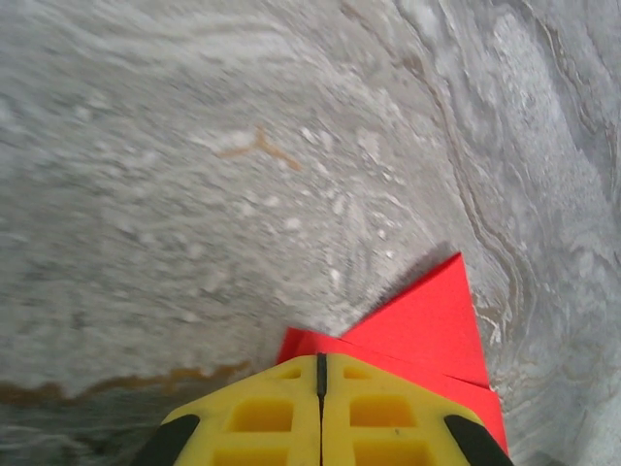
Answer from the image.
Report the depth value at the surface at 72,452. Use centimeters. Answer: 6.5
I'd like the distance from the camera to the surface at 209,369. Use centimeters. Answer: 8.0
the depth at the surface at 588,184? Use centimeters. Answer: 22.0
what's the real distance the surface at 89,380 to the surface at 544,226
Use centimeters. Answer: 19.3
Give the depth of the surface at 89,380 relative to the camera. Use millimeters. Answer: 66
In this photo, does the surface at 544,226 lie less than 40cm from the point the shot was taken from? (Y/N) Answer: Y
